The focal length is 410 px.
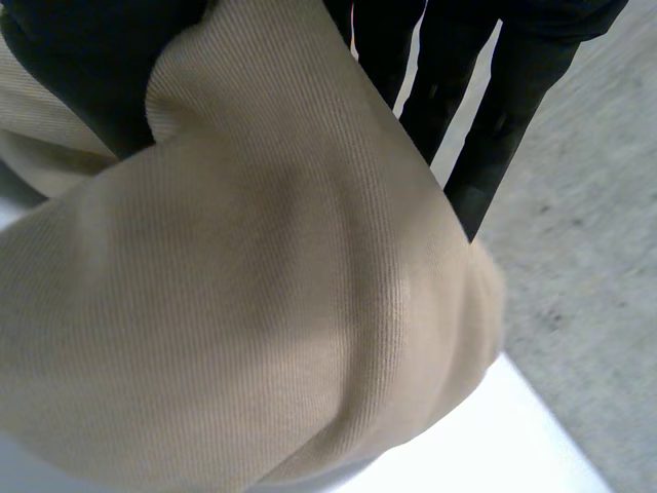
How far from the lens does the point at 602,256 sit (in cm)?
47.0

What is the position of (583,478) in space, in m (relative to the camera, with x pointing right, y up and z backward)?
(0.263, -0.239, -0.407)

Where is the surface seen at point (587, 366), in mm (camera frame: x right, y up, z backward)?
(306, -143, -466)

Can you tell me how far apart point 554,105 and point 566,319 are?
27.0 centimetres

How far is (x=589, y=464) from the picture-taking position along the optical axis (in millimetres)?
447

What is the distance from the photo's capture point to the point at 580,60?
50.3cm

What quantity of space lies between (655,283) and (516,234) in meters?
0.152

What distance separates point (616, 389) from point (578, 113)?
0.330 meters

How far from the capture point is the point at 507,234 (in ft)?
1.723

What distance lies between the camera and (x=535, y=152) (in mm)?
519

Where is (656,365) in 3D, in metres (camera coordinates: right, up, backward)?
(0.360, -0.132, -0.435)

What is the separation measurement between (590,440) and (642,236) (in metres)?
0.239

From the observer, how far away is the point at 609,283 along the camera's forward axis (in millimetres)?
464

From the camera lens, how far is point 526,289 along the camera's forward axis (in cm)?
50.8

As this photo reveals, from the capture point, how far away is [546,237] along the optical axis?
502 mm

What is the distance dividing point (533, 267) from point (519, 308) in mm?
54

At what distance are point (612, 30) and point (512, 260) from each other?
0.995 ft

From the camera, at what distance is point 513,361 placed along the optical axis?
19.86 inches
